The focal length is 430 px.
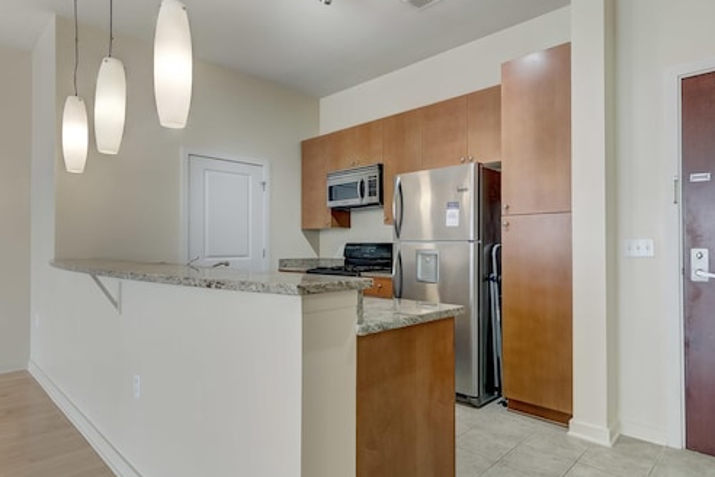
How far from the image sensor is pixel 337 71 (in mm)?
4298

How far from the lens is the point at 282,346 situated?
1163 mm

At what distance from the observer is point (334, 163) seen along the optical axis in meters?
4.52

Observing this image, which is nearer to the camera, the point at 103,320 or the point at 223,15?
the point at 103,320

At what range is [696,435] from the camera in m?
2.34

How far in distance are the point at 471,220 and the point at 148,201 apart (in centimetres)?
268

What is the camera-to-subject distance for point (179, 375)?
5.35 ft

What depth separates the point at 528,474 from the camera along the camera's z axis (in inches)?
82.7

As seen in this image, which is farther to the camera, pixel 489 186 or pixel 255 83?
pixel 255 83

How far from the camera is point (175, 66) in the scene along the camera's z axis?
155cm

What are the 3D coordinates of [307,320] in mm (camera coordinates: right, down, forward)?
(-135, 218, 1122)

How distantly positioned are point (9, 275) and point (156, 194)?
1.51m

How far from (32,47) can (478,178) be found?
158 inches

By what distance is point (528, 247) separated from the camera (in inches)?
112

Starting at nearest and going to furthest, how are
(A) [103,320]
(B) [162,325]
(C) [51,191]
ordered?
1. (B) [162,325]
2. (A) [103,320]
3. (C) [51,191]

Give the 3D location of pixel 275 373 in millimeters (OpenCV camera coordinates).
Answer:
(-233, 379, 1186)

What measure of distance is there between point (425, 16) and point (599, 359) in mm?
2650

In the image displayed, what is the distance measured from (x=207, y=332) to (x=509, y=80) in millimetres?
2565

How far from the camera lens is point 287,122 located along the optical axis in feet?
15.6

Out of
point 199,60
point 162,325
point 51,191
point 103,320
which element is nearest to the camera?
point 162,325

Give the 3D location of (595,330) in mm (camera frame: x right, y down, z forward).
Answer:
(1369, 536, 2502)

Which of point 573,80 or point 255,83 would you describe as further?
point 255,83

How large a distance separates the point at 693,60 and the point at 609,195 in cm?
81
